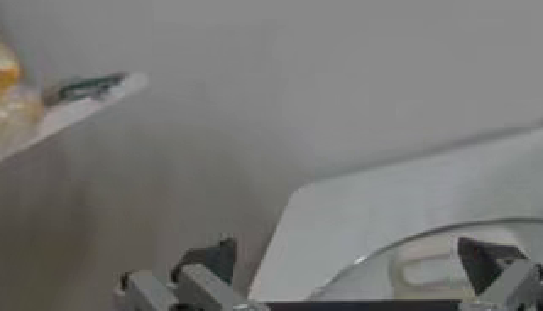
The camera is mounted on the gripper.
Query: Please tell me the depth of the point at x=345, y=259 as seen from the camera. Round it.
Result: about 51 cm
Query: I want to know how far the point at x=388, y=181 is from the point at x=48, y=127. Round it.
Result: about 37 cm
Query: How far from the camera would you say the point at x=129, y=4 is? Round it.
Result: about 74 cm
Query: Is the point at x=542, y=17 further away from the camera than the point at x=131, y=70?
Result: no
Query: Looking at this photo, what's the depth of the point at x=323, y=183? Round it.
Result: about 71 cm
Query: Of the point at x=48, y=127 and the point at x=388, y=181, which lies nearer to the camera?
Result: the point at x=48, y=127
